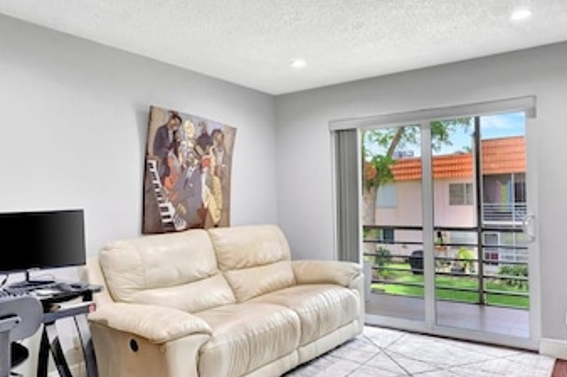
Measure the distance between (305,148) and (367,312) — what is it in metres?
1.80

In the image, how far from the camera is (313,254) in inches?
192

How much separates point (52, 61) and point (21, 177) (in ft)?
2.70

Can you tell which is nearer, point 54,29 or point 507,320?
point 54,29

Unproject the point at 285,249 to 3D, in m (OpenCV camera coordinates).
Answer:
(0.01, 0.61, 4.54)

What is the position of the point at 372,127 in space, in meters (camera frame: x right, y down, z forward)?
(0.87, -0.59, 4.55)

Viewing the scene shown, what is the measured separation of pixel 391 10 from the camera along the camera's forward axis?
291 cm

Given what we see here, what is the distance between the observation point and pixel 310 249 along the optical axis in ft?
16.1

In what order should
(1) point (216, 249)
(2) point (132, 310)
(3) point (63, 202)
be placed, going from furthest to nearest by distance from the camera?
(1) point (216, 249)
(3) point (63, 202)
(2) point (132, 310)

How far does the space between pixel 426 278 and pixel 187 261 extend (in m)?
2.15

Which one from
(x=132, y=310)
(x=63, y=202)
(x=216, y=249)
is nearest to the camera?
(x=132, y=310)

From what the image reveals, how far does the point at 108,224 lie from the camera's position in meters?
3.40

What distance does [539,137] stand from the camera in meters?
3.66

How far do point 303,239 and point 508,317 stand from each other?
6.79ft

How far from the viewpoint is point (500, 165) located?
396cm

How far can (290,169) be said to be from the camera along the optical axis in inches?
200

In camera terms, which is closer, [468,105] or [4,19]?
[4,19]

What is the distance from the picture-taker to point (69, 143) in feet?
10.4

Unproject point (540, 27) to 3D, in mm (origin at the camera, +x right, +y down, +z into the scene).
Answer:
(1776, -1105, 3267)

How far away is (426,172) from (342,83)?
4.12 feet

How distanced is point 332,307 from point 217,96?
7.30 feet

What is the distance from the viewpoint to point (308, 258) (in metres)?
4.90
